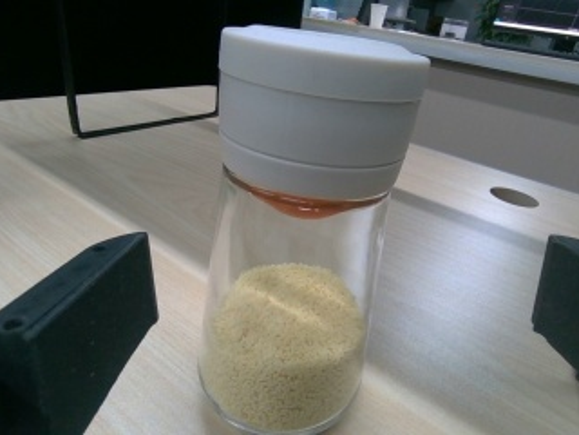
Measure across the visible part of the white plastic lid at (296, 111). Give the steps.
True size ≈ 5.3 cm
Edge pixels: (222, 101), (412, 128)
Size in the image = √((412 - 222)² + (128 - 101)²) = 192 px
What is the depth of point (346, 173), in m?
0.106
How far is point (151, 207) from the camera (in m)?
0.310
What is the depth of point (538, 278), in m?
0.297
